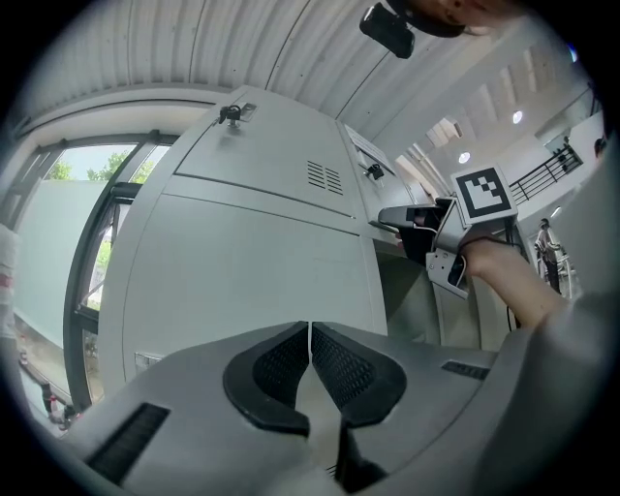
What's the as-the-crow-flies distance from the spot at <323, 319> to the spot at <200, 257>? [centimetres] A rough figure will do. 13 centimetres
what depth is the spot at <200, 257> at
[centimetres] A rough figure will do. 11 centimetres
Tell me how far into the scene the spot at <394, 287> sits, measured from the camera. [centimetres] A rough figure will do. 43 centimetres
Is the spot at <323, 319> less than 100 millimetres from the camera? nope
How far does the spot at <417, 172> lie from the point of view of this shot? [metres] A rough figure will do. 3.65 metres
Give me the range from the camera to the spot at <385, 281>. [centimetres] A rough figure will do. 47 centimetres
